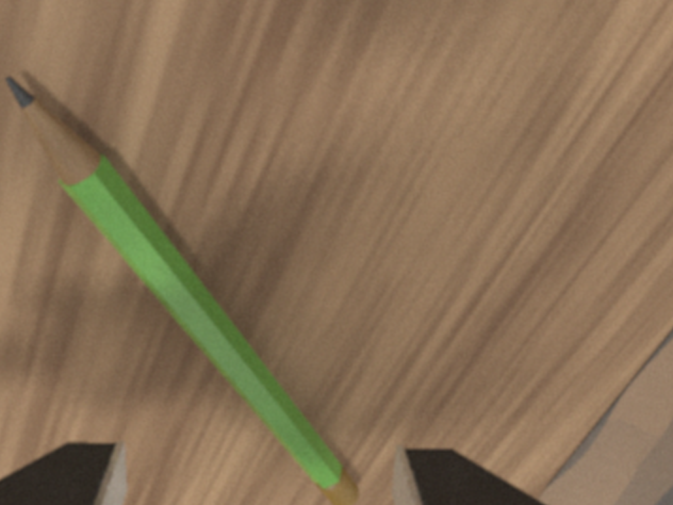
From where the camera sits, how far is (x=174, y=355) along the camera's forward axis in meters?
0.129

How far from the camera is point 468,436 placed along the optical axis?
175 mm

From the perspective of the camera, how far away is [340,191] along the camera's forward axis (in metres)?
0.119

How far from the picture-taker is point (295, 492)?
0.168m

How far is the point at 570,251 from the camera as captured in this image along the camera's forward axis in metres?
0.146

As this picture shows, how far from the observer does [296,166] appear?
0.113 metres

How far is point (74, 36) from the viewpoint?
0.090 metres

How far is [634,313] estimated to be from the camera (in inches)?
6.51

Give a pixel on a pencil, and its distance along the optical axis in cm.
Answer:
(181, 293), 11.2 cm

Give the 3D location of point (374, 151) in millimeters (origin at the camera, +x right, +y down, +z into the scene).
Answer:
(5, -16, 116)
